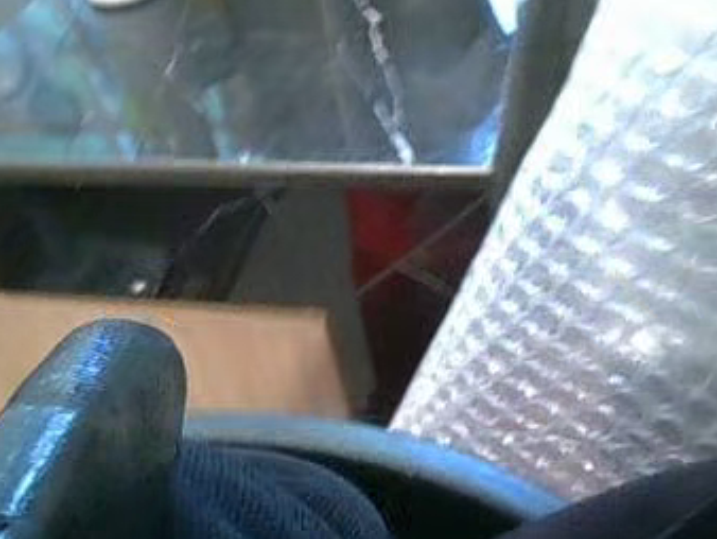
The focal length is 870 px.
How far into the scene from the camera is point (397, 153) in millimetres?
404

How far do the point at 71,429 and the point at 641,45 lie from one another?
144 millimetres

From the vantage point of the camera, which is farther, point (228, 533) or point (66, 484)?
point (228, 533)

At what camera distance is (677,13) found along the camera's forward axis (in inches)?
6.44

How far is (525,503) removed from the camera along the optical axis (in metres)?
0.167

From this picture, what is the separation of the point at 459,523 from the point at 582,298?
0.060 m

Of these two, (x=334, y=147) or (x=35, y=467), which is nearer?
(x=35, y=467)

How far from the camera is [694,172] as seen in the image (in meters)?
0.165

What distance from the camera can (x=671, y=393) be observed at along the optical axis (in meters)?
0.184

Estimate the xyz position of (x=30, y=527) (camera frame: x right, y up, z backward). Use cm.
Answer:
(-2.4, -1.9, -6.3)

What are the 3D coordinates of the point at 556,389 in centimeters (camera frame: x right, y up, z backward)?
(4.9, -3.0, -21.1)

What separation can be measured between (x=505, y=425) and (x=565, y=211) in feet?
0.202

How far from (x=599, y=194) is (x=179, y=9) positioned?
1.449ft

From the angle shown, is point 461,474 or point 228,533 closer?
point 228,533

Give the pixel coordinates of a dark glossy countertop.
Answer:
(230, 20)

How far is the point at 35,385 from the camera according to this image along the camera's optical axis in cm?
8.1

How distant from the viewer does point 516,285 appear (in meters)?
0.223

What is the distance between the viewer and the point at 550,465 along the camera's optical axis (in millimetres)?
216
